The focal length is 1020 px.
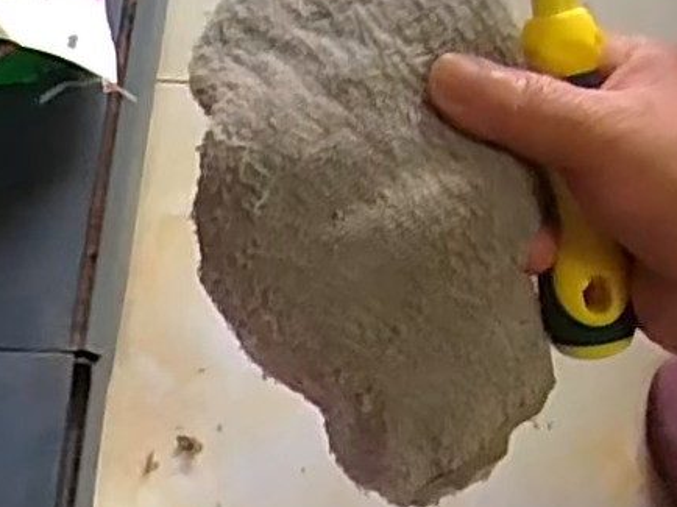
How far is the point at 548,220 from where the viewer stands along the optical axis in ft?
0.969

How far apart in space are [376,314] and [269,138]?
57 mm

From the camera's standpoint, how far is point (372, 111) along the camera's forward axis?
0.279 m

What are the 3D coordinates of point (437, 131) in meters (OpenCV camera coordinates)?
(0.027, -0.034, 0.283)

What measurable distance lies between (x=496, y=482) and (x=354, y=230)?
47.6cm

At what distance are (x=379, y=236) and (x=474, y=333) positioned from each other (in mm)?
38

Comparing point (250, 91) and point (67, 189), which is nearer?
point (250, 91)

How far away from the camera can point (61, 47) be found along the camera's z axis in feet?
2.040

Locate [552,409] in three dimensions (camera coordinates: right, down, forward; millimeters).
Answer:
(152, 111, 720)

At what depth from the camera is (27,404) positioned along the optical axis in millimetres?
593

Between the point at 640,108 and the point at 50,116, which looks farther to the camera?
the point at 50,116

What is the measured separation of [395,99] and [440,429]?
9.6 cm

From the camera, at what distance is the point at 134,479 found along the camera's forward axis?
728 millimetres

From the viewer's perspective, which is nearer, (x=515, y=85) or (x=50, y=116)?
(x=515, y=85)

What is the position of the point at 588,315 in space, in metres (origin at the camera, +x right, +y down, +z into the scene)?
(0.074, 0.018, 0.301)

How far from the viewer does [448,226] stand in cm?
27.2

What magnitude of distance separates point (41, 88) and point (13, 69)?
0.028m

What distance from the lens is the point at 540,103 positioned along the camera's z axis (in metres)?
0.269

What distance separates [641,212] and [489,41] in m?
0.064

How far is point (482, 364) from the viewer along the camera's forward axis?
0.285 metres

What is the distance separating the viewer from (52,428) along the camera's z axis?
585mm
